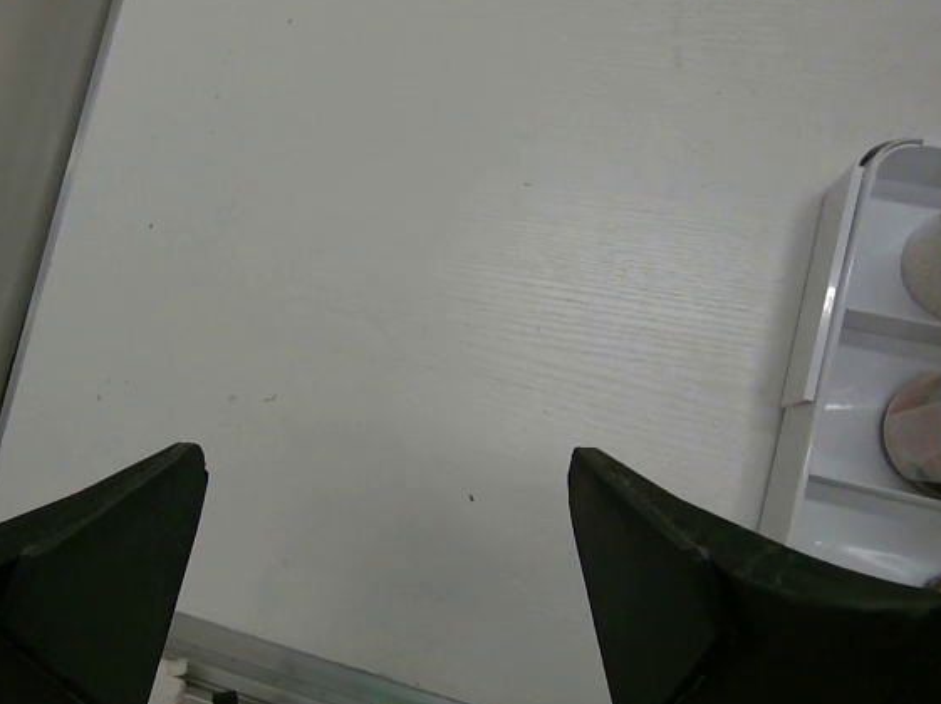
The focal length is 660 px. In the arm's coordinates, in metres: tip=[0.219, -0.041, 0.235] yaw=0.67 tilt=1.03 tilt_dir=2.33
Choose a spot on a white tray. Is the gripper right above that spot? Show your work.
White tray: pixel (839, 505)
Spot straight below the gripper: (460, 473)
Gap right in the picture ≈ 0.191 m
Gap up in the picture ≈ -0.015 m
Picture right, in the arm's axes = (cos(yaw), sin(yaw)) = (cos(0.67), sin(0.67)) = (0.784, 0.621)
Picture up, in the arm's axes = (-sin(yaw), cos(yaw)) = (-0.621, 0.784)
Move = gap right × picture right + gap up × picture up = 0.191 × (0.784, 0.621) + (-0.015) × (-0.621, 0.784) = (0.159, 0.107) m
Goal = tip + move = (0.219, -0.041) + (0.159, 0.107) = (0.378, 0.066) m
Distance to move = √(0.159² + 0.107²) = 0.192 m
Lined up (within 0.02 m)? 0.192 ≥ 0.02, so no
